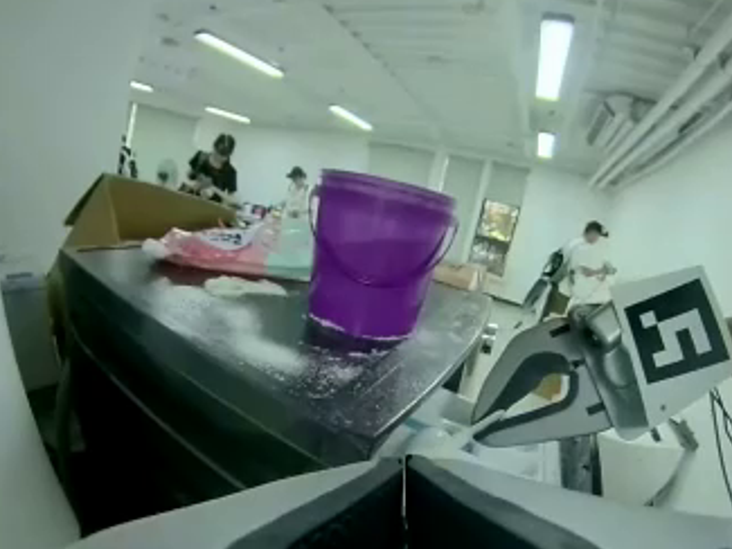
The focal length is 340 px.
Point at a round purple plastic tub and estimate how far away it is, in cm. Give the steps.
Location: (377, 257)
Edge pixels: (313, 255), (436, 265)
Apparent span = sqrt((436 - 313)^2 + (265 - 255)^2) = 123 px
Physical span ≈ 13.3 cm
Distance from the camera = focal length * physical span / apparent span = 340 * 13.3 / 123 = 36.8 cm
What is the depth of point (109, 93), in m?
0.986
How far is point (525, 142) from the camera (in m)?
4.223
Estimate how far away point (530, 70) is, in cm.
250.2
